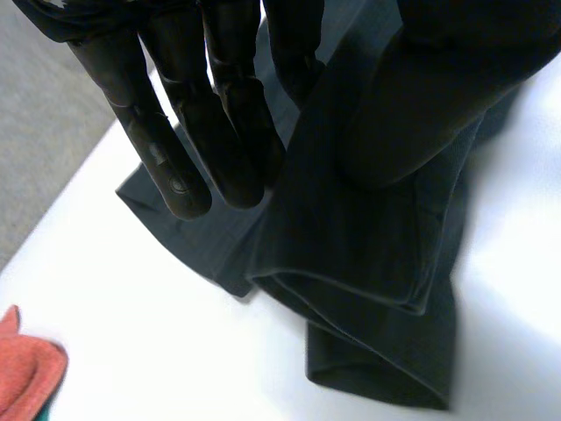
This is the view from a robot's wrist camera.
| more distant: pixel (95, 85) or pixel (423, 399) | pixel (95, 85) |
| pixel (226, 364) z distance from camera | 0.243 metres |
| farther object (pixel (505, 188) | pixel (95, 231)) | pixel (95, 231) |
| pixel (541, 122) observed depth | 0.208 metres |
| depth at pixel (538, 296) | 0.166 metres |
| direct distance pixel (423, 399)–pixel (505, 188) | 0.126 metres |
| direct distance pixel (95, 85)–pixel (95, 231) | 0.338 metres |
